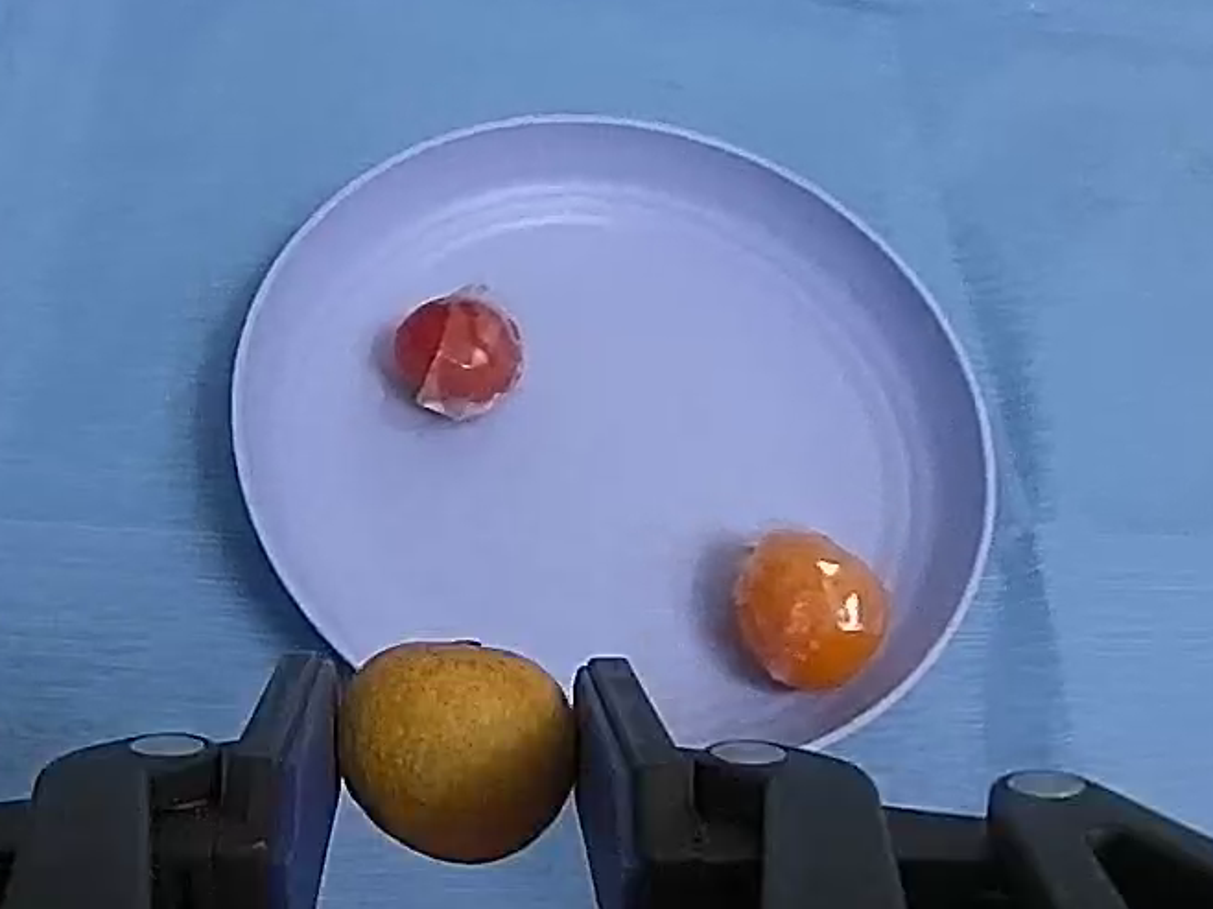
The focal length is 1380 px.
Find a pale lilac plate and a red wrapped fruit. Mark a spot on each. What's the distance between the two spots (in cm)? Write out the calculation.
Pale lilac plate: at (690, 306), depth ≈ 38.9 cm
Red wrapped fruit: at (459, 353), depth ≈ 35.2 cm
Gap in the image plane ≈ 6.7 cm
Depth gap = 38.9 − 35.2 = 3.7 cm
Distance = √(gap in the image plane² + depth gap²) = √(6.7² + 3.7²) = 7.7 cm
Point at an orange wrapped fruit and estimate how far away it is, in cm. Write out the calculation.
Pixel: (810, 611)
Edge pixels: (771, 684), (840, 546)
Size in the image = √((840 − 771)² + (684 − 546)²) = 154 px
Real size ≈ 3.7 cm
Distance from the camera = focal length × real size / size in the image = 1380 × 3.7 / 154 = 33.2 cm
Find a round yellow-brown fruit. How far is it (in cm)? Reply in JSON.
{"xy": [459, 758], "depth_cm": 13.3}
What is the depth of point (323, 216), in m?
0.37
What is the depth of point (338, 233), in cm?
37.3
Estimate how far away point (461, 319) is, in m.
0.35
